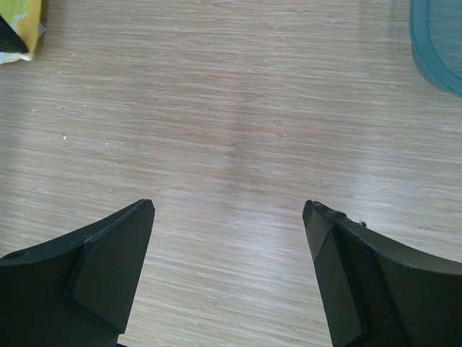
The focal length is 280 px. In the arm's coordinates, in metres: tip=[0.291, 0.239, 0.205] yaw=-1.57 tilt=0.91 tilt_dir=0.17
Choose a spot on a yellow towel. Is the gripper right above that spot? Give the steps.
Yellow towel: pixel (22, 14)
Where the gripper would land: (264, 190)
Error right in the picture ≈ -0.313 m
Error up in the picture ≈ 0.227 m
Picture right, in the arm's axes = (cos(yaw), sin(yaw)) = (cos(-1.57), sin(-1.57)) = (0.001, -1.000)
Picture up, in the arm's axes = (-sin(yaw), cos(yaw)) = (1.000, 0.001)
Move = error right × picture right + error up × picture up = -0.313 × (0.001, -1.000) + 0.227 × (1.000, 0.001) = (0.227, 0.313) m
Goal = tip + move = (0.291, 0.239) + (0.227, 0.313) = (0.518, 0.552) m
Length of the move = √(0.227² + 0.313²) = 0.387 m
Lined up (within 0.02 m)? 0.387 ≥ 0.02, so no
